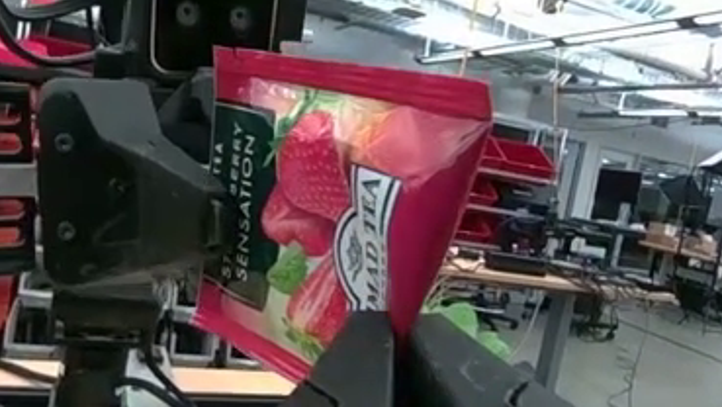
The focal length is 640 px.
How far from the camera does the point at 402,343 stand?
3.62 inches

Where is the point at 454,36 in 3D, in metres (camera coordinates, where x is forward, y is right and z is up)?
(5.048, 0.736, 1.322)

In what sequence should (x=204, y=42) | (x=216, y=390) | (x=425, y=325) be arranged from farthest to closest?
(x=216, y=390)
(x=204, y=42)
(x=425, y=325)

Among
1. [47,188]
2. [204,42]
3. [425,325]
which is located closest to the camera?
[425,325]

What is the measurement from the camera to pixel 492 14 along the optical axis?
16.178 feet

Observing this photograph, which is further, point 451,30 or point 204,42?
point 451,30

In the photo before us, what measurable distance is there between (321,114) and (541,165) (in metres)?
4.176

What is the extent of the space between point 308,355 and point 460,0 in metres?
5.027

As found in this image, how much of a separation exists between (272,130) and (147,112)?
0.239 feet

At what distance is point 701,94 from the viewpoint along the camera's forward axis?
5.213 meters

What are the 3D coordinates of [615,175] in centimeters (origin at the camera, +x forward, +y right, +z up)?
(499.0, 197.2, 21.9)

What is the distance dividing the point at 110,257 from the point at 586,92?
5.557 m

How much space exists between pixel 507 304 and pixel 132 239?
13.468 ft

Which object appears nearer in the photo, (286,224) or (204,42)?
(286,224)

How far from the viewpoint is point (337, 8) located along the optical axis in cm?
484.6

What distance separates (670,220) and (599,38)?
4.971ft

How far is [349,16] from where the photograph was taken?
194.27 inches

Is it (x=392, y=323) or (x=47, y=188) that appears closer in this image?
(x=392, y=323)

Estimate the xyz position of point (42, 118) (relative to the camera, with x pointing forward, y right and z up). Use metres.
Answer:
(0.173, -0.090, 0.024)

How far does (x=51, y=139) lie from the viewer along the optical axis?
0.568ft

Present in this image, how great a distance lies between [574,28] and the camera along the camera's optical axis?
5035 millimetres

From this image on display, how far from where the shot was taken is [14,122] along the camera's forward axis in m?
0.188

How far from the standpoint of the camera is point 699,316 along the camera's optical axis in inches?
195.47
